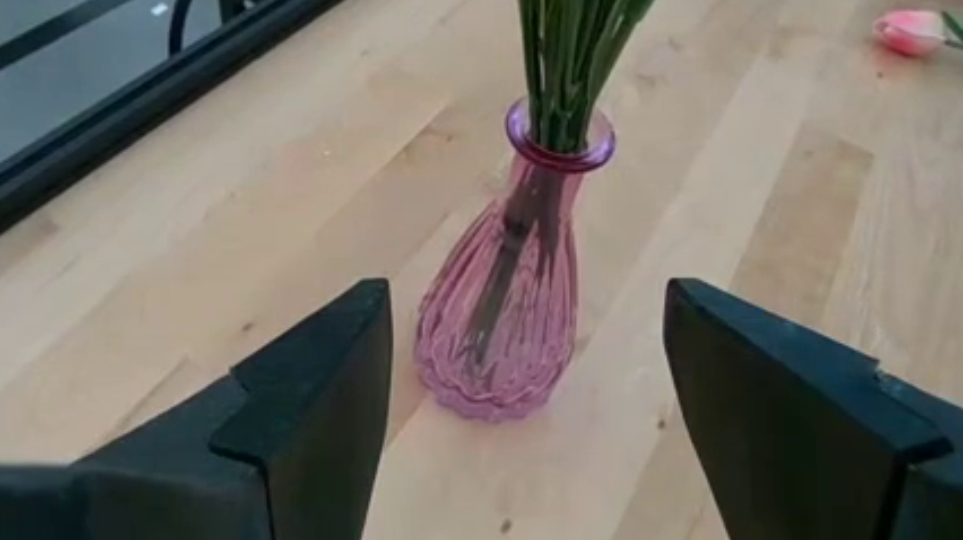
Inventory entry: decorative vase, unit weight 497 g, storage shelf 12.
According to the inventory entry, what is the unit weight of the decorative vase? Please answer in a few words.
497 g
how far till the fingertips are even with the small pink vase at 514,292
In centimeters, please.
15.2
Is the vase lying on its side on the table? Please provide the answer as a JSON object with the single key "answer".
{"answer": "no"}
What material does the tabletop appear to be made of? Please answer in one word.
Wood
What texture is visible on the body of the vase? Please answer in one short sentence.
The body of the vase has raised ridges running along its length.
